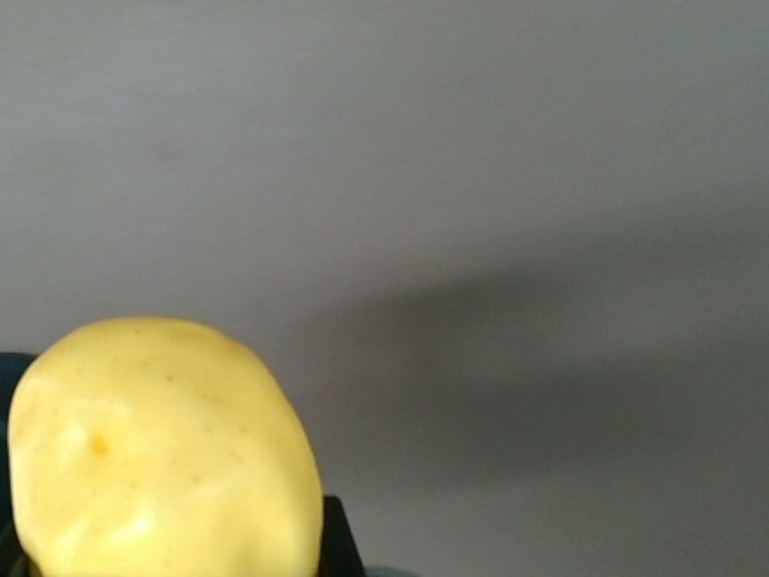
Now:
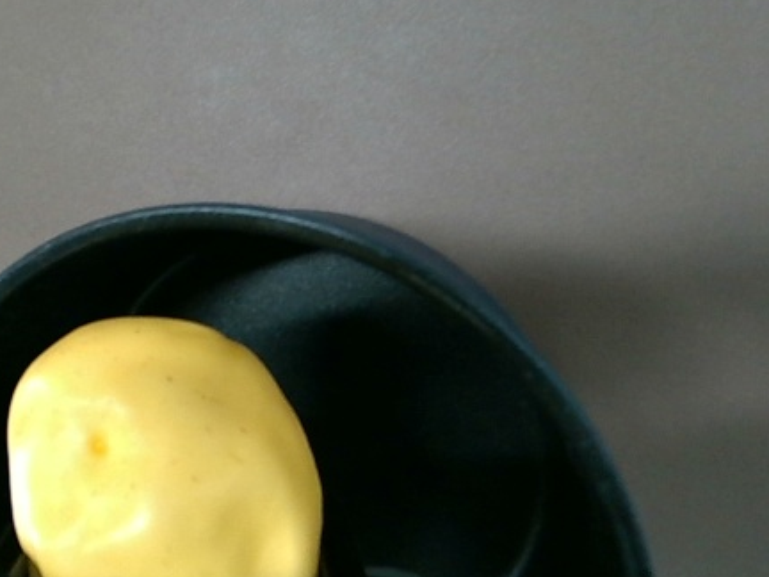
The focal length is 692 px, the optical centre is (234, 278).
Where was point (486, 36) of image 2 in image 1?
[128, 260]
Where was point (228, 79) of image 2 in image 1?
out of view
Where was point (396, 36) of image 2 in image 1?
[78, 255]
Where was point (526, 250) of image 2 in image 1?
hidden
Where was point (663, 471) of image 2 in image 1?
hidden
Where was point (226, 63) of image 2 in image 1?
out of view
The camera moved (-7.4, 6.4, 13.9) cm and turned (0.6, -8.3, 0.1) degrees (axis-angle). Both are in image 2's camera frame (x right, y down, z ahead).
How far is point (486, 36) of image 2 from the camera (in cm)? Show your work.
Match in image 1: (128, 260)
Lens distortion: small
With the camera's turn undone = (128, 260) rotated by (-0.6, 8.3, -0.1) degrees = (229, 268)
Shift in x = 229 - 486 = -257 px
Pixels from centre = 229 - 234 = -5 px
Depth = (focal length * move right - pixels from centre * move ahead) / shift = (692 * (-7.4) - (-5) * 13.9) / (-257) = (-5120.8 - (-69.5)) / (-257) = -5051.3 / (-257) = 19.7 cm
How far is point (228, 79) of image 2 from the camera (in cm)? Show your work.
Match in image 1: out of view, so can't triangulate
Estimated depth ≈ 22.1 cm
